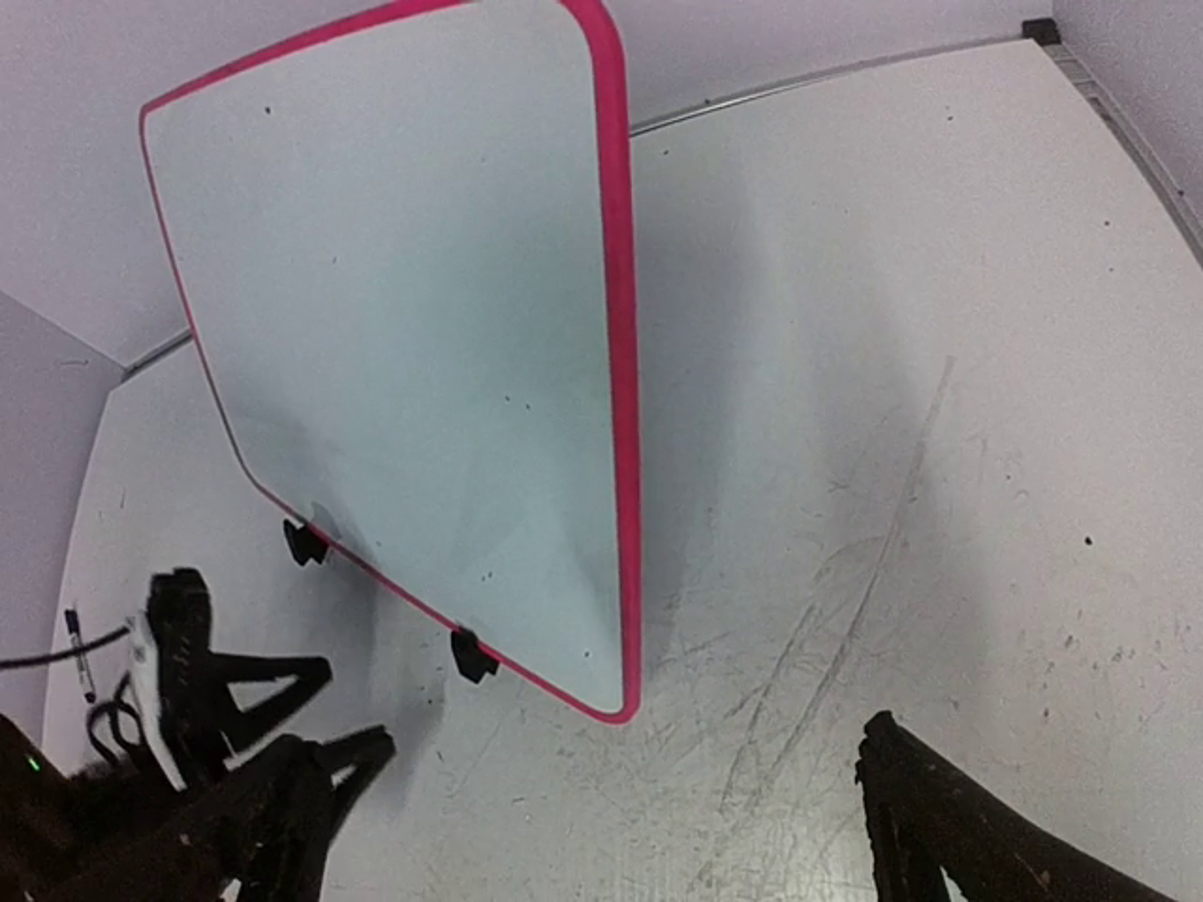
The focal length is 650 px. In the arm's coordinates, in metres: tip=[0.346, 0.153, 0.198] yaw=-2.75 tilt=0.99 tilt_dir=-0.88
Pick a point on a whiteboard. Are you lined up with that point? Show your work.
Whiteboard: at (395, 192)
Where the gripper would land if lowered straight down: (780, 752)
Gap right in the image ≈ -0.067 m
Gap up in the image ≈ 0.163 m
Image right, in the arm's axes = (cos(yaw), sin(yaw)) = (cos(-2.75), sin(-2.75)) = (-0.924, -0.382)
Image up, in the arm's axes = (-sin(yaw), cos(yaw)) = (0.382, -0.924)
Move = gap right · image right + gap up · image up = -0.067 · (-0.924, -0.382) + 0.163 · (0.382, -0.924) = (0.124, -0.125) m
Goal = tip + move = (0.346, 0.153) + (0.124, -0.125) = (0.470, 0.028) m
Distance to move = √(0.124² + (-0.125)²) = 0.176 m
Lined up (within 0.02 m)? 0.176 ≥ 0.02, so no
